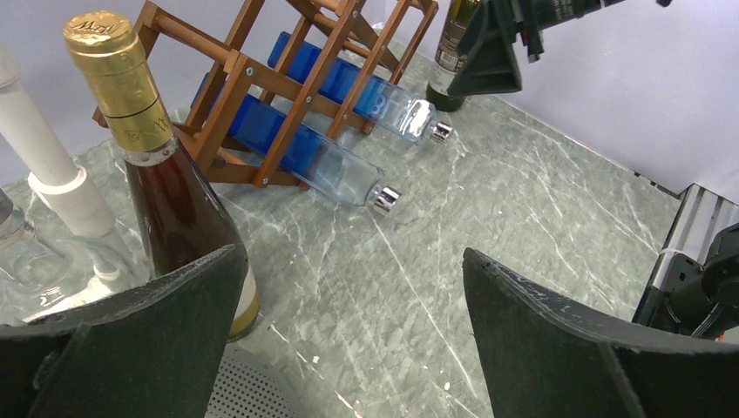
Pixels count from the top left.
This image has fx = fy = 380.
the silver cap near <389, 196> z-depth	44.0 cm
lateral move to align with the rack near <237, 73>	10.6 cm to the left
end effector lateral offset to the silver cap near <389, 196>	2.8 cm to the right
remaining gripper advance to the rack near <237, 73>	20.6 cm
